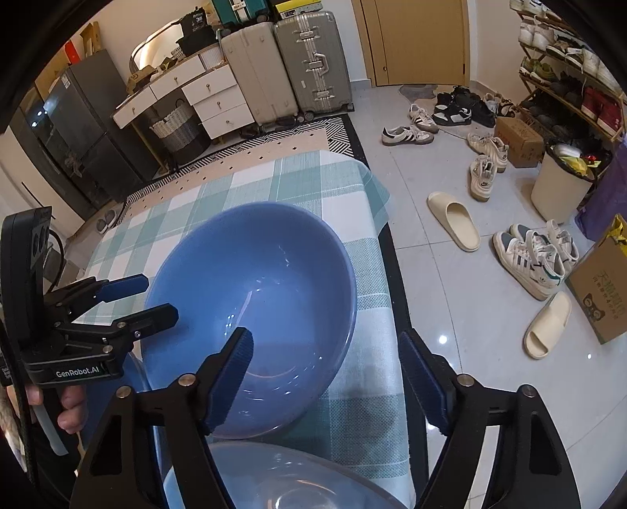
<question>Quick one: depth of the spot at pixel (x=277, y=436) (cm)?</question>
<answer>18.4 cm</answer>
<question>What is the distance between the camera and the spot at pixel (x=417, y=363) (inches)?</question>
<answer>3.5 in</answer>
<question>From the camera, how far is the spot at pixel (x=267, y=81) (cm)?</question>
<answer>118.9 cm</answer>
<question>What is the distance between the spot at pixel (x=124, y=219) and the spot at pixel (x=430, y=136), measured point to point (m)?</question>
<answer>2.322 m</answer>
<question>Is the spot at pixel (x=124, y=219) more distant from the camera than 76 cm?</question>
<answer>yep</answer>
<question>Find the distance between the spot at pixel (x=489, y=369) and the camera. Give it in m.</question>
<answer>0.555 m</answer>
